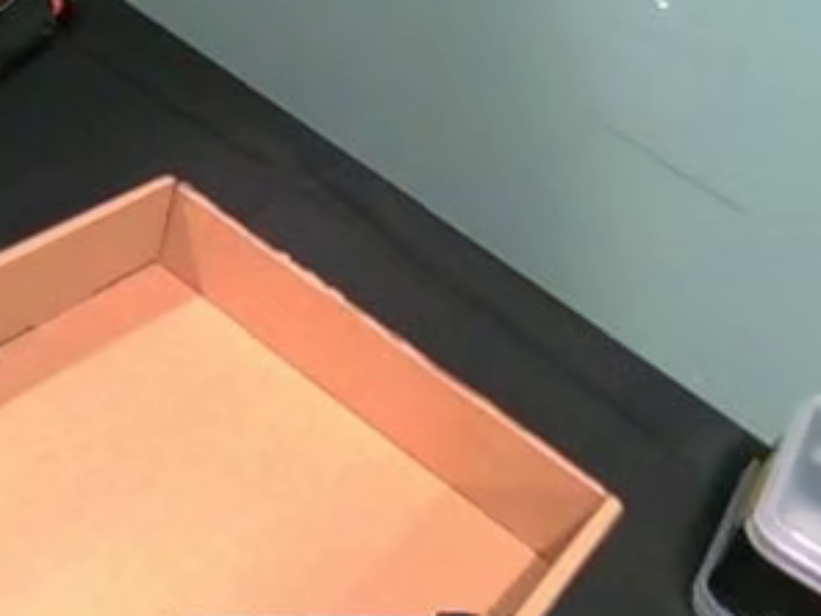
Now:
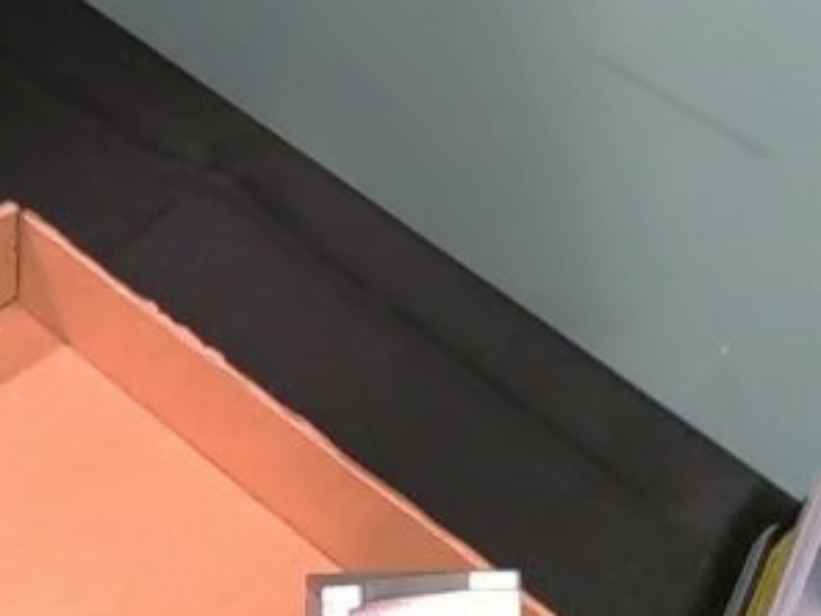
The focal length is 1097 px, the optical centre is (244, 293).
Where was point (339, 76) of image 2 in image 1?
[362, 132]
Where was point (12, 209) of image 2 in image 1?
[170, 181]
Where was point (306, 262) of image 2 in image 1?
[380, 249]
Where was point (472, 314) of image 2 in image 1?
[514, 297]
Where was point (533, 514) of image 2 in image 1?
[570, 443]
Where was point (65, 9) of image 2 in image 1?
[169, 45]
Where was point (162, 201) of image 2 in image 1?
[262, 196]
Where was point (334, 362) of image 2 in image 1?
[408, 323]
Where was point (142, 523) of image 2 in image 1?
[272, 425]
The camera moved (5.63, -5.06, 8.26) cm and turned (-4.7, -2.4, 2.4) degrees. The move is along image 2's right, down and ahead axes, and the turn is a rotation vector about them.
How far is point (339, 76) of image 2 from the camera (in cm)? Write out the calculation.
Match in image 1: (362, 132)
Lens distortion: small
Without the rotation = (362, 132) rotated by (4.7, 2.4, -2.4) degrees = (402, 32)
Shift in x = 402 - 339 = 63 px
Pixels from centre = 402 - 244 = 158 px
Depth = (focal length · move right - pixels from centre · move ahead) / shift = (1097 · 5.63 - 158 · 8.26) / 63 = (6176.11 - 1305.08) / 63 = 4871.03 / 63 = 77.3 cm
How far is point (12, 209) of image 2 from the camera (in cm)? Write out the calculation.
Match in image 1: (170, 181)
Lens distortion: small
Without the rotation = (170, 181) rotated by (4.7, 2.4, -2.4) degrees = (209, 92)
Shift in x = 209 - 12 = 197 px
Pixels from centre = 209 - 244 = -35 px
Depth = (focal length · move right - pixels from centre · move ahead) / shift = (1097 · 5.63 - (-35) · 8.26) / 197 = (6176.11 - (-289.1)) / 197 = 6465.21 / 197 = 32.8 cm
